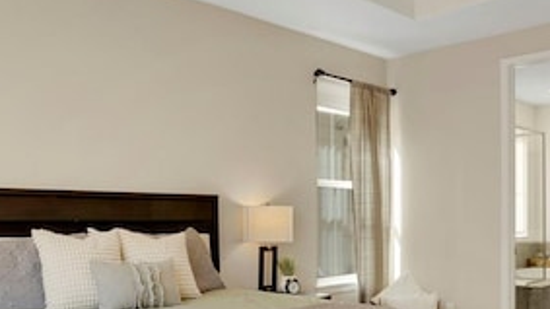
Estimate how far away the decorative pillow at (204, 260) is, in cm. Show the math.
Edge pixels: (191, 228), (212, 291)
Physical span ~ 40.0 cm
Span in the image = sqrt((212 - 191)**2 + (291 - 228)**2) = 66 px
Focal length ~ 610 px
Distance from the camera = focal length * physical span / span in the image = 610 * 40.0 / 66 = 369.7 cm
